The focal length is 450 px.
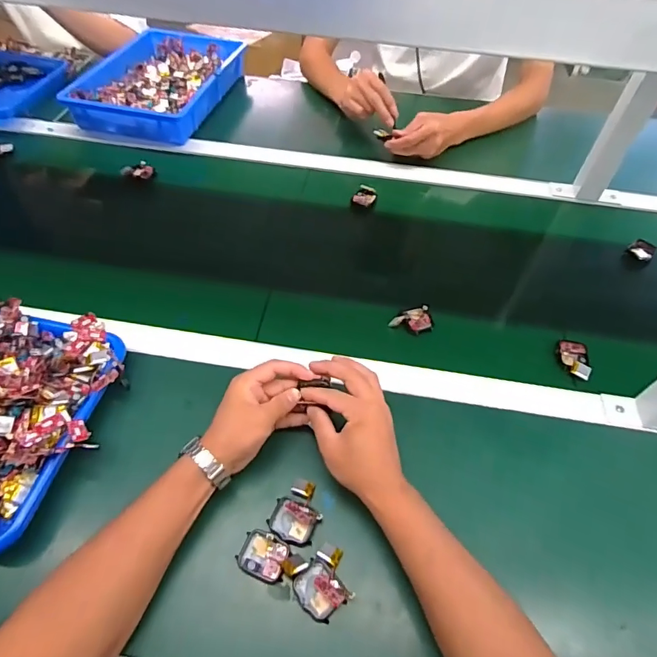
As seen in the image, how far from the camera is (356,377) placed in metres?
0.460

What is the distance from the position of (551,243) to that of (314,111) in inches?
22.16

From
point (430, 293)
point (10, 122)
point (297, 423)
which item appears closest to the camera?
point (297, 423)

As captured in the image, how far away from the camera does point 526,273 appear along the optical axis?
96.8cm

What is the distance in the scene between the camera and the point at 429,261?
4.238 feet

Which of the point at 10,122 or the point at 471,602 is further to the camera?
the point at 10,122

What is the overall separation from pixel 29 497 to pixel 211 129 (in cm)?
76.4

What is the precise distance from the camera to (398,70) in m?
0.970

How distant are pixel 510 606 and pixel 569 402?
0.284 m

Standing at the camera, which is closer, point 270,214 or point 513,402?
point 513,402

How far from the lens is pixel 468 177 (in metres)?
0.818

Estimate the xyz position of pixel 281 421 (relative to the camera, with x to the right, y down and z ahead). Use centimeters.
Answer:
(-5.2, 10.2, 49.4)

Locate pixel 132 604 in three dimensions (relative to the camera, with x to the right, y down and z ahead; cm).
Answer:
(-16.4, 23.1, 37.7)

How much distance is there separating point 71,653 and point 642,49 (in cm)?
56.7

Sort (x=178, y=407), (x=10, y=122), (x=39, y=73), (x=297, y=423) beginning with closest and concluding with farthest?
(x=297, y=423) < (x=178, y=407) < (x=10, y=122) < (x=39, y=73)

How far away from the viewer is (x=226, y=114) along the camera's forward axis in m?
0.963

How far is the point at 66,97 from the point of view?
2.614ft

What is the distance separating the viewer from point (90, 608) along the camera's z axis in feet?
1.173

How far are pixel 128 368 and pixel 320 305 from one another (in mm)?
266

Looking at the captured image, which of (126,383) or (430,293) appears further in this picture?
(430,293)

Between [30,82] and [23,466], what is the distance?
0.830 meters

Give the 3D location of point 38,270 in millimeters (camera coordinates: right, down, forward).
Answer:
(-574, -116, 890)

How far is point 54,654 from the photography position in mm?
336
